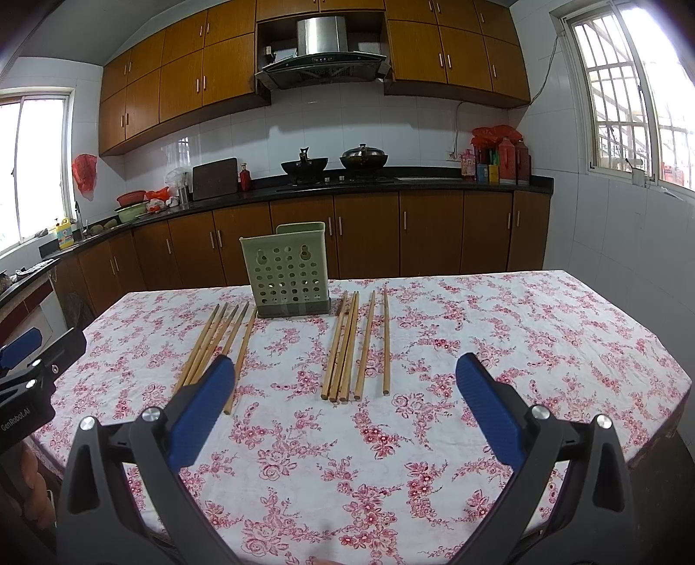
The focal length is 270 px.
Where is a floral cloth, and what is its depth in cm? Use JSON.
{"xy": [380, 479], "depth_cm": 18.3}
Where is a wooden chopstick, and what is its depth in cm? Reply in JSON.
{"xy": [372, 300], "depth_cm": 47.9}
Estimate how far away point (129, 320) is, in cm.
44.1
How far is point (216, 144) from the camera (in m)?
1.817
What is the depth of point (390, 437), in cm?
22.5
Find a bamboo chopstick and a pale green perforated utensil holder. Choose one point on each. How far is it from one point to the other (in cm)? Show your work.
Bamboo chopstick: at (249, 326), depth ~ 41.9 cm
Pale green perforated utensil holder: at (286, 264), depth ~ 41.1 cm
Difference across the image ~ 12.1 cm
Depth difference = 41.9 - 41.1 = 0.8 cm
Distance = sqrt(difference across the image**2 + depth difference**2) = sqrt(12.1**2 + 0.8**2) = 12.1 cm
